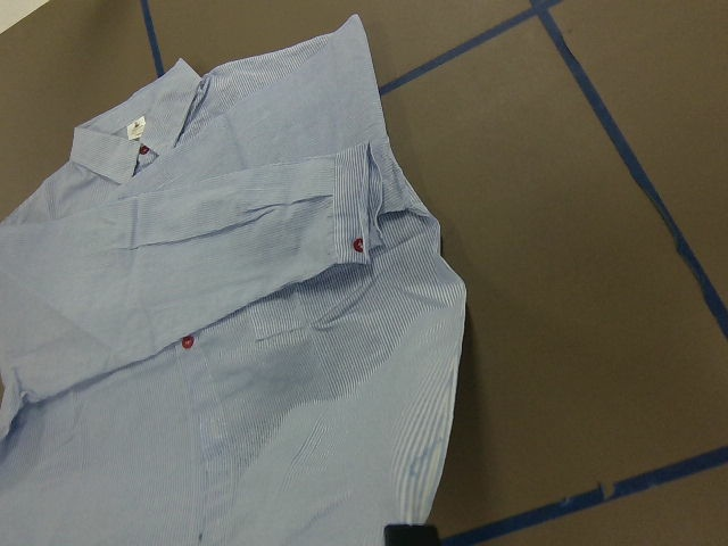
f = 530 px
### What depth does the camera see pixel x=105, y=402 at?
Close to 53.5 cm.

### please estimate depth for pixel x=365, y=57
That's 52.9 cm.

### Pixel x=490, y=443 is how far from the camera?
Maybe 40.9 cm.

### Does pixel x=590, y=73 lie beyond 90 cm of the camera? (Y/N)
N

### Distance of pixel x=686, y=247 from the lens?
The camera is 39.9 cm from pixel x=686, y=247.

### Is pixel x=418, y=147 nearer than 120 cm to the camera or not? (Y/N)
Y

